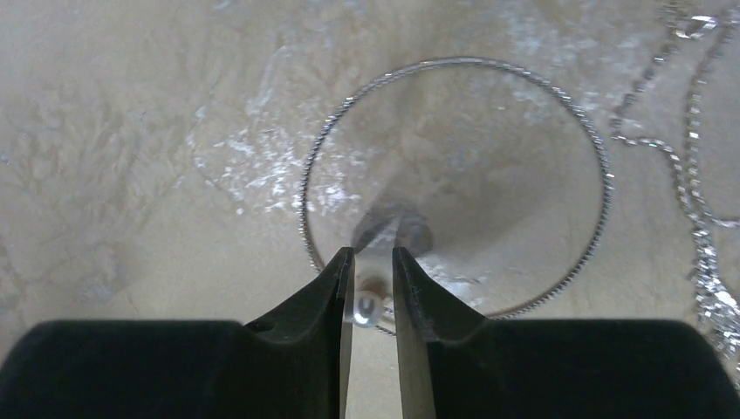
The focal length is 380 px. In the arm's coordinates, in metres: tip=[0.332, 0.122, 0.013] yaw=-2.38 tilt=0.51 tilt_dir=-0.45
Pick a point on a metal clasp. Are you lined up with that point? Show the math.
Metal clasp: at (700, 25)
Where the gripper would land: (375, 249)
Offset right in the picture ≈ 0.093 m
Offset up in the picture ≈ 0.080 m
Picture right, in the arm's axes = (cos(yaw), sin(yaw)) = (cos(-2.38), sin(-2.38)) = (-0.724, -0.690)
Picture up, in the arm's axes = (-sin(yaw), cos(yaw)) = (0.690, -0.724)
Move = offset right * picture right + offset up * picture up = 0.093 * (-0.724, -0.690) + 0.080 * (0.690, -0.724) = (-0.012, -0.122) m
Target = tip + move = (0.332, 0.122) + (-0.012, -0.122) = (0.320, 0.000) m
Length of the move = sqrt((-0.012)^2 + (-0.122)^2) = 0.123 m
Lined up (within 0.02 m)? 0.123 >= 0.02, so no
